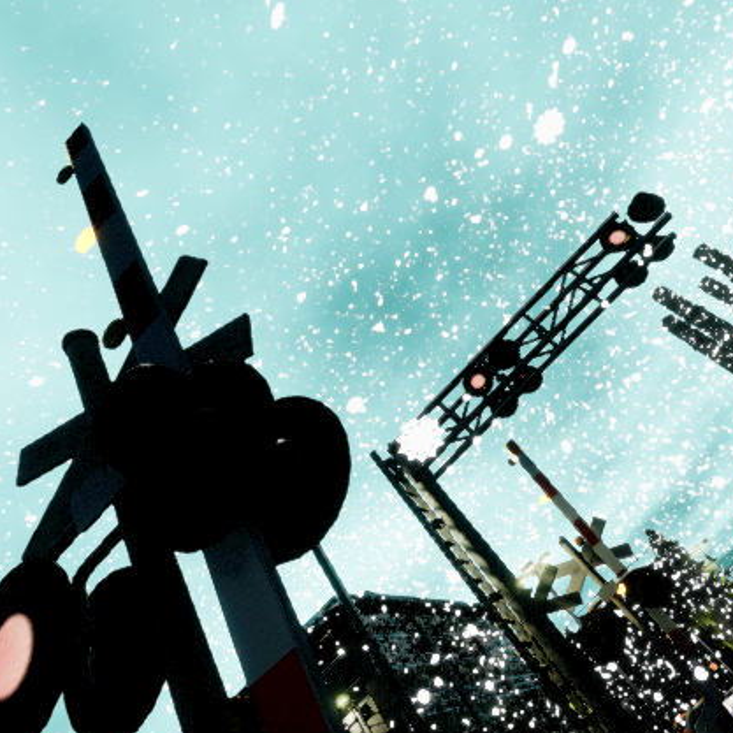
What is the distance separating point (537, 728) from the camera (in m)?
38.2

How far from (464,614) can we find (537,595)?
107 ft

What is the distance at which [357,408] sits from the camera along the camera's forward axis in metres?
3.02

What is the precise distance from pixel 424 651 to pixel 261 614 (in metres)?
37.4

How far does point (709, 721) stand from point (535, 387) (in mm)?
6738

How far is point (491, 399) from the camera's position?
40.3 feet

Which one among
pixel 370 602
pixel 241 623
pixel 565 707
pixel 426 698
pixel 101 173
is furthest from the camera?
pixel 370 602

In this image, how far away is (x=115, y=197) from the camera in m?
4.01

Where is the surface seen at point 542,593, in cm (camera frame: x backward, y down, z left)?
(-1130, 446, -346)

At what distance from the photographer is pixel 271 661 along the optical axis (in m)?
1.95

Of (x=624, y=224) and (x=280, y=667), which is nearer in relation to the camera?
(x=280, y=667)

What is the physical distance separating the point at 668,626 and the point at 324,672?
24265 mm

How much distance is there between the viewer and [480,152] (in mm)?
4229

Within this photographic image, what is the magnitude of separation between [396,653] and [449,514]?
24.2 m

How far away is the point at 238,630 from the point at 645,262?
12.6 meters

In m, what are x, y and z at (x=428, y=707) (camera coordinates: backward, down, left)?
(-30.22, 17.92, -3.21)

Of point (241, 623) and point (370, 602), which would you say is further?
point (370, 602)

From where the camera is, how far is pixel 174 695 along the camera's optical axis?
205 cm

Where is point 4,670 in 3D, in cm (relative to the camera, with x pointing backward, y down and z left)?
(-230, 123, 147)

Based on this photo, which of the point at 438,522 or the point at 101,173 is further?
the point at 438,522

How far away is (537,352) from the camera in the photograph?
12.1 metres

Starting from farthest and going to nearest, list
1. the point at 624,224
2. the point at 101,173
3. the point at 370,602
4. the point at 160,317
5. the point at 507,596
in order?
1. the point at 370,602
2. the point at 624,224
3. the point at 507,596
4. the point at 101,173
5. the point at 160,317

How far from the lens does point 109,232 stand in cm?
380
